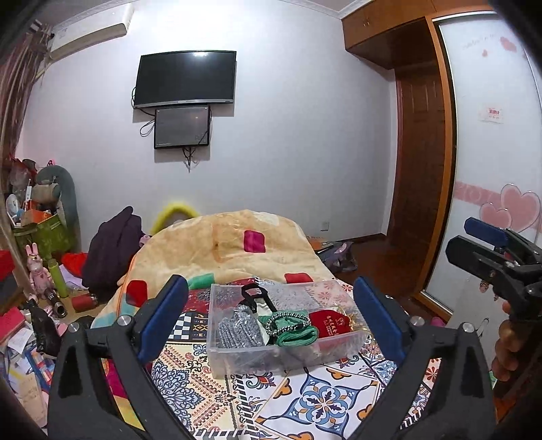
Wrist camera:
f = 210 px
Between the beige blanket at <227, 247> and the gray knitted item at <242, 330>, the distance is 48.1 centimeters.
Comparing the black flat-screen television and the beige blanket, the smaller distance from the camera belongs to the beige blanket.
